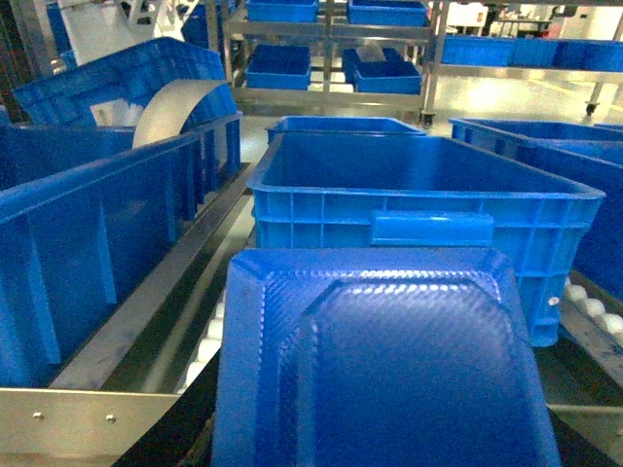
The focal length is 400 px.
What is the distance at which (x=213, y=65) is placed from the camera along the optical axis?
982 millimetres

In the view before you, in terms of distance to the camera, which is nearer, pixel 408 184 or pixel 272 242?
pixel 272 242

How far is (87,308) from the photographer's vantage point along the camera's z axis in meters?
0.39

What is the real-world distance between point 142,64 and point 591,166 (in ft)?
2.44

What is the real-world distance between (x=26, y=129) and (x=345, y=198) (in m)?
0.64

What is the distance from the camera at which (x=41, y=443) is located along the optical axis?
323 mm

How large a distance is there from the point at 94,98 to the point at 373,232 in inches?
25.85

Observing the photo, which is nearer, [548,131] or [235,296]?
[235,296]

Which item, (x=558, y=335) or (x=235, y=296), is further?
(x=558, y=335)

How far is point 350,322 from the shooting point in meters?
0.07

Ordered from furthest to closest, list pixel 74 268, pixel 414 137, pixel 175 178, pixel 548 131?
pixel 548 131 → pixel 414 137 → pixel 175 178 → pixel 74 268

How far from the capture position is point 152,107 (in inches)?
26.26

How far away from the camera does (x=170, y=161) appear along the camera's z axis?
1.881 feet

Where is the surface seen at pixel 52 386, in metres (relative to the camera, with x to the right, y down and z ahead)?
(-0.210, 0.112, 0.307)

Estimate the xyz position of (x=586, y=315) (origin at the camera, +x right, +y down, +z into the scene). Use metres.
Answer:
(0.331, 0.090, 0.489)

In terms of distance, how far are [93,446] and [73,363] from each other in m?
0.07

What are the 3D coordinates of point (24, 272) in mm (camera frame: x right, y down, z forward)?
(-228, 22, 303)

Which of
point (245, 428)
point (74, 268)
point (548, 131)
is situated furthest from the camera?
point (548, 131)

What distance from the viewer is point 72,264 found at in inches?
14.17

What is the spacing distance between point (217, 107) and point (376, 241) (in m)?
0.73

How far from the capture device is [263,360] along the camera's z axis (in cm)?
7.1

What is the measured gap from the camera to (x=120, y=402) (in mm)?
308
